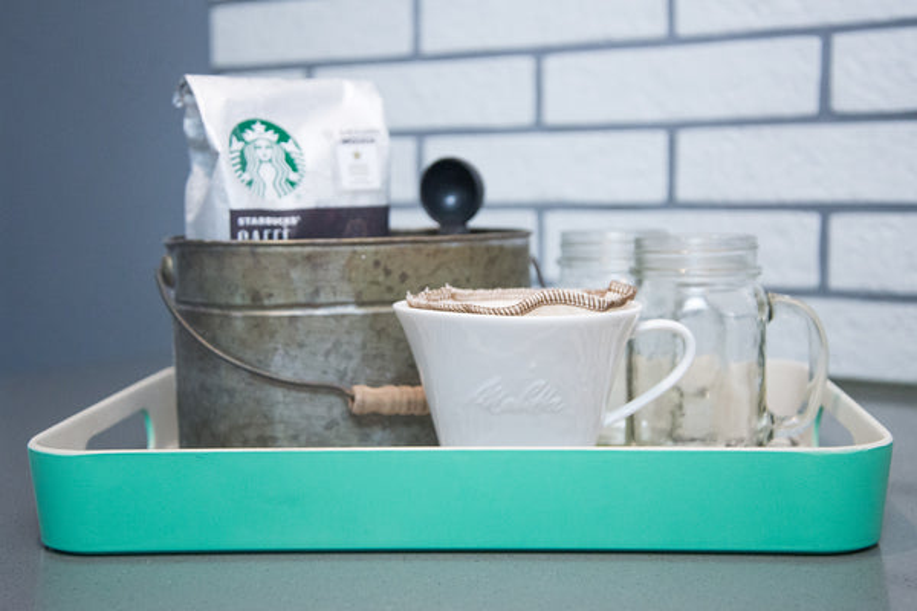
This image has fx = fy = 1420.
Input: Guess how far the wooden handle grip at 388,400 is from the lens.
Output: About 0.774 metres from the camera.
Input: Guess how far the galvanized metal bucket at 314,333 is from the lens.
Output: About 0.786 metres from the camera.
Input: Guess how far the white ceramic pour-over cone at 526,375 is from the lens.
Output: About 0.710 metres from the camera.
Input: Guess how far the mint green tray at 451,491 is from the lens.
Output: About 0.695 metres from the camera.
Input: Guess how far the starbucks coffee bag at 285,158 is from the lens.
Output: About 0.825 metres from the camera.
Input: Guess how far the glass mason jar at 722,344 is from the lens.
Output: About 0.839 metres from the camera.
